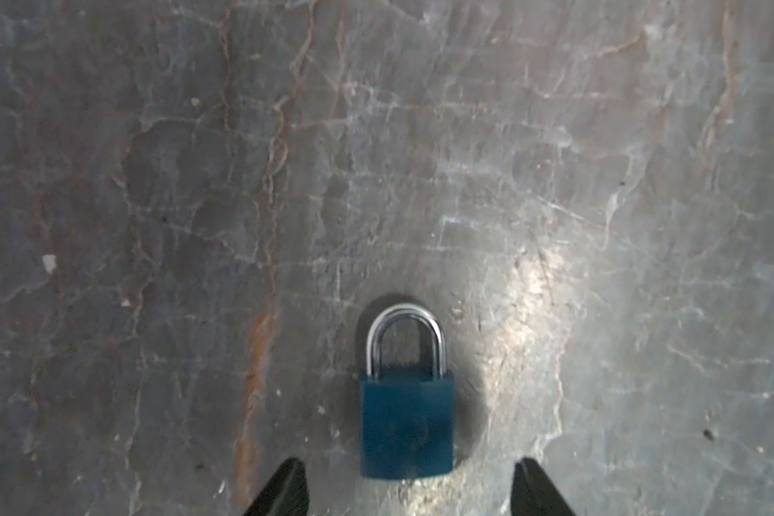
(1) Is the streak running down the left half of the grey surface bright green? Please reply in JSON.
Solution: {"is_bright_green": false, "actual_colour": "rusty orange-brown"}
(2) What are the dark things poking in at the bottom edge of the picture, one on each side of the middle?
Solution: They look like the tips of the gripper's fingers.
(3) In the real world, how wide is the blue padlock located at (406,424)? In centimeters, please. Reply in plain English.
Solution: The blue padlock located at (406,424): about 2.4 cm.
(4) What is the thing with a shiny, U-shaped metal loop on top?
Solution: A padlock
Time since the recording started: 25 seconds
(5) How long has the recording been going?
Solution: It has been going for 25 seconds.
